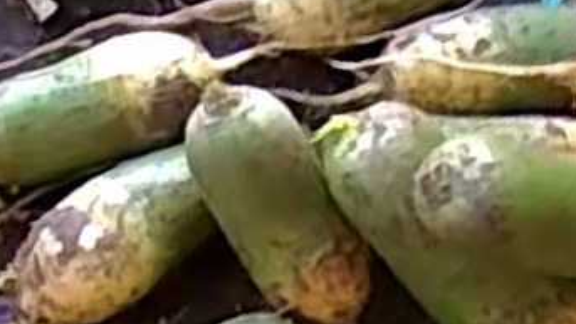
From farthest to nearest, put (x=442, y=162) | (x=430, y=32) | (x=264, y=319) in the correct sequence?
(x=430, y=32) > (x=264, y=319) > (x=442, y=162)

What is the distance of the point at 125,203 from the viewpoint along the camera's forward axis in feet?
2.177

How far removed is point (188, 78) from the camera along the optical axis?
27.31 inches

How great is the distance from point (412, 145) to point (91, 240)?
0.170 meters

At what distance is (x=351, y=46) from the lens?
0.728 metres

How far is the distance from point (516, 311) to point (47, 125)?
26.3cm

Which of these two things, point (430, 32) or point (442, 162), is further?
point (430, 32)

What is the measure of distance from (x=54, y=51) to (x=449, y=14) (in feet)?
0.731

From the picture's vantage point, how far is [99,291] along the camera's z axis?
65.8cm

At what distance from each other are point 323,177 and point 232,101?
6.0cm

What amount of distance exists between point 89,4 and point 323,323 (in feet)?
0.788

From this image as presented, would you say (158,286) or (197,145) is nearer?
(197,145)

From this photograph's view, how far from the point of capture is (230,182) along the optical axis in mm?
635

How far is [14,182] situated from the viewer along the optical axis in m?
0.702

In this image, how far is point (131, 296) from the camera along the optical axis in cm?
66.6

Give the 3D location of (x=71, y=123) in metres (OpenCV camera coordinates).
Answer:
(-0.117, -0.021, 0.690)

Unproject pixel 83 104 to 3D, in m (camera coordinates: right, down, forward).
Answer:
(-0.110, -0.031, 0.689)

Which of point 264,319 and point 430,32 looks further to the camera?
point 430,32

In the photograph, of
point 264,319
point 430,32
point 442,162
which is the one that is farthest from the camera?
point 430,32

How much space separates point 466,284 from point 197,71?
183mm

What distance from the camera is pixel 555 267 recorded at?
0.619 m

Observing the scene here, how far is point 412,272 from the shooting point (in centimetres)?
65.2

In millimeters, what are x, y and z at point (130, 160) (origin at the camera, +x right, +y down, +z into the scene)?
(-86, -1, 699)
